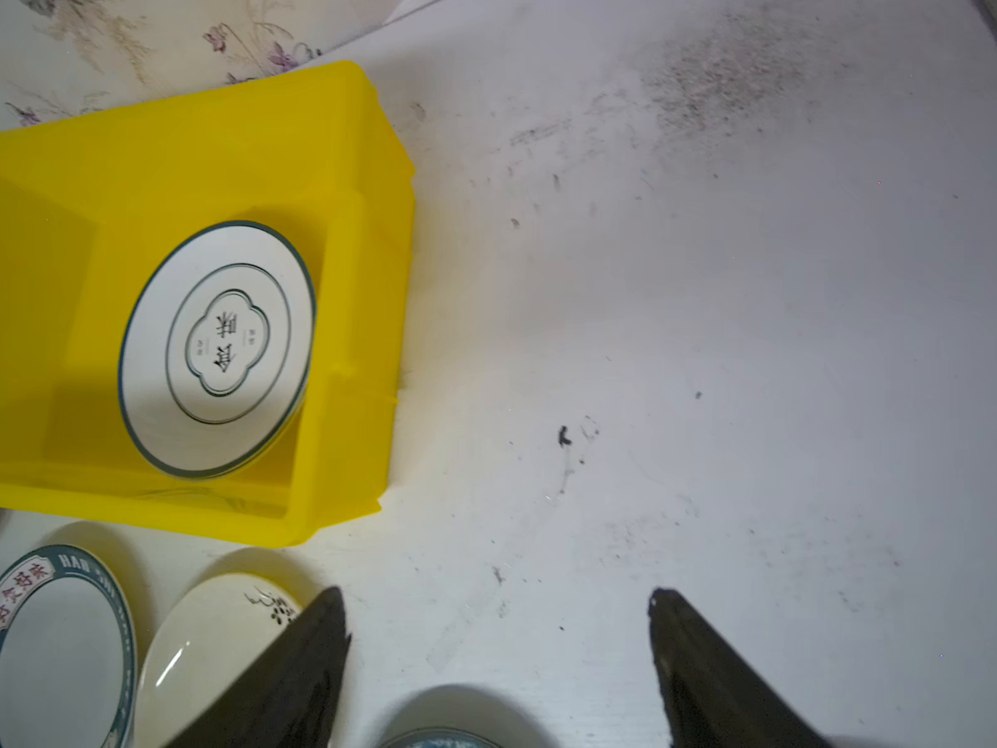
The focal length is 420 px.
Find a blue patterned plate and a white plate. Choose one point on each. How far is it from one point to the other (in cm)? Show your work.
Blue patterned plate: at (47, 666), depth ≈ 32.3 cm
White plate: at (221, 325), depth ≈ 31.9 cm
Difference in the image plane ≈ 28.1 cm
Depth difference = 32.3 − 31.9 = 0.4 cm
Straight-line distance = √(difference in the image plane² + depth difference²) = √(28.1² + 0.4²) = 28.1 cm
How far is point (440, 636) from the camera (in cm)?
25.9
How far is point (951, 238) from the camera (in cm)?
23.2
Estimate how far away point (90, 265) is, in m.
0.396
